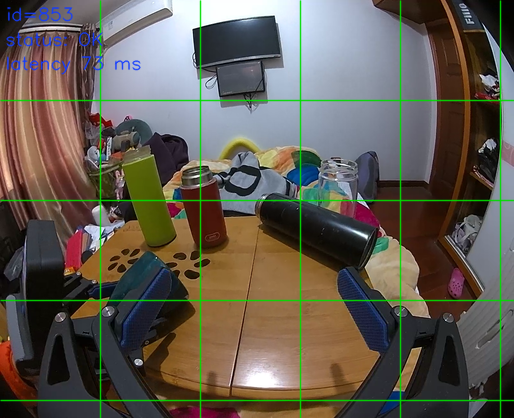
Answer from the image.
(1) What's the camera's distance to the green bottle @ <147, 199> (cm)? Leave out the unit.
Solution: 30.7
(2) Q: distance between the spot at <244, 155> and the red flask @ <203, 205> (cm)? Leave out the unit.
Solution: 50.5
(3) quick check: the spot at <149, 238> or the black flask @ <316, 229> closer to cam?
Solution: black flask @ <316, 229>
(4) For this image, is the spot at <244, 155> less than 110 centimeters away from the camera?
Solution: yes
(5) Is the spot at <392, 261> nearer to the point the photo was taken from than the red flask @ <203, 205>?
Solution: no
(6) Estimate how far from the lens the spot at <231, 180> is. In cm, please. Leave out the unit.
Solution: 62.8
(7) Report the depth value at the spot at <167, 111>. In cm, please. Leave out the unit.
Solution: 162.9
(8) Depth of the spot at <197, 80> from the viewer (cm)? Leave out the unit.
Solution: 147.2
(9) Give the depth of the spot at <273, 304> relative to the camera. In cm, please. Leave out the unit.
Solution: 21.1
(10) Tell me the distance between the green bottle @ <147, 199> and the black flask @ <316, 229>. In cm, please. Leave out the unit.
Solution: 27.4
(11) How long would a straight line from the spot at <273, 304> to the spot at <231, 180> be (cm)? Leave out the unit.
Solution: 47.7
